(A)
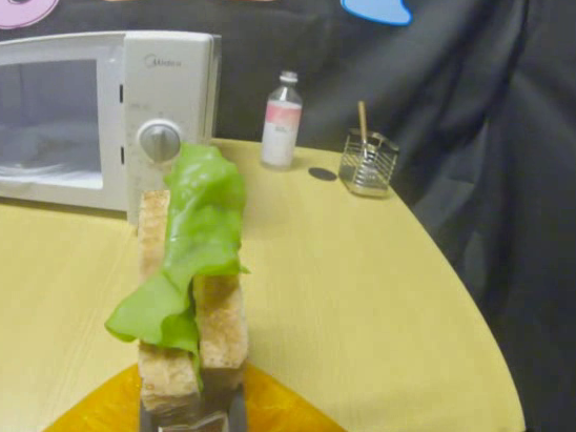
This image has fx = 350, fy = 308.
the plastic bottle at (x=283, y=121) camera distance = 57.4 centimeters
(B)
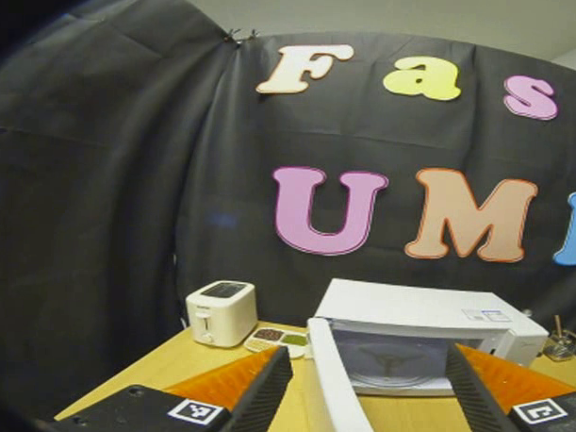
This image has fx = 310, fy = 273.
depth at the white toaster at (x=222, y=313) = 54.1 centimeters
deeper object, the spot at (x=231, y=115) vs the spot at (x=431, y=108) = the spot at (x=231, y=115)
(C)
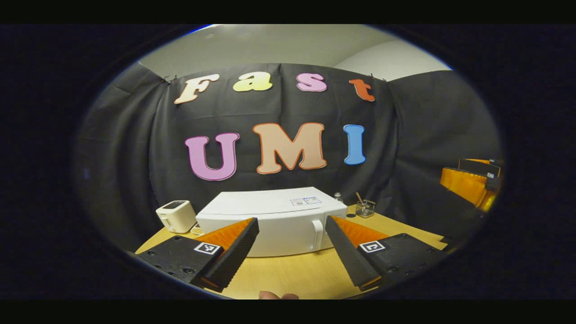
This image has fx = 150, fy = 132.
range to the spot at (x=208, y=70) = 44.0 centimeters
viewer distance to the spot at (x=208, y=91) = 46.6 centimeters
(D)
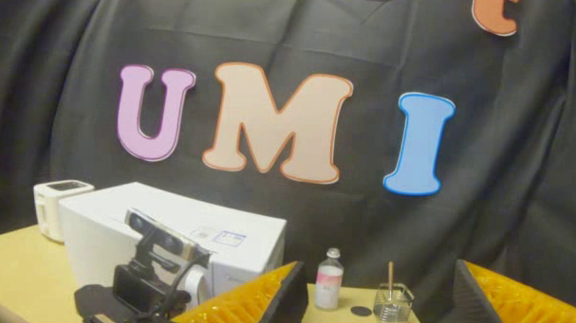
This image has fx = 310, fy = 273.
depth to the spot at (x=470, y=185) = 73.4 centimeters
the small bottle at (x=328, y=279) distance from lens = 69.5 centimeters
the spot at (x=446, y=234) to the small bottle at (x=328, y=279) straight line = 36.7 centimeters
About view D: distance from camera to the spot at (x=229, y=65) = 80.9 centimeters
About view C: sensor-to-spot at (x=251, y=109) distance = 51.3 centimeters
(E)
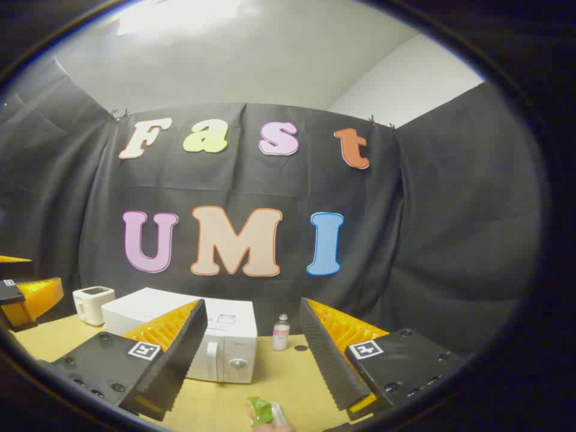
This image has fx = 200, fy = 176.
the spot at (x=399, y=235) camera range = 90.4 centimeters
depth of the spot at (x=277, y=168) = 85.3 centimeters
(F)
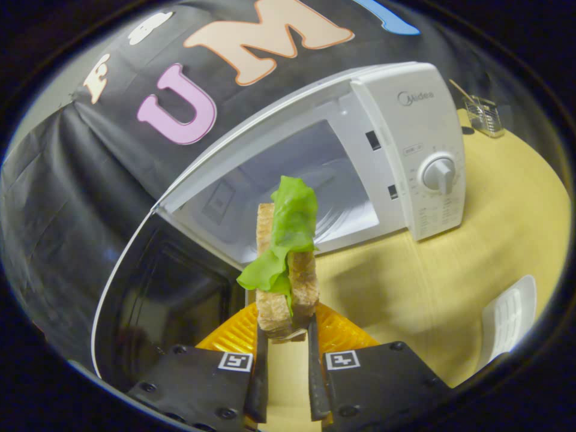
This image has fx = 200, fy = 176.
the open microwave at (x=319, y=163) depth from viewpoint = 38.0 centimeters
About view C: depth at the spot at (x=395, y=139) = 61.9 centimeters
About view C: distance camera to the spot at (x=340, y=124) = 56.0 centimeters
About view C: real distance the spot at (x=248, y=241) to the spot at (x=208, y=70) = 75.1 centimeters
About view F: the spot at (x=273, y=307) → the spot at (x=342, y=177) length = 31.6 centimeters
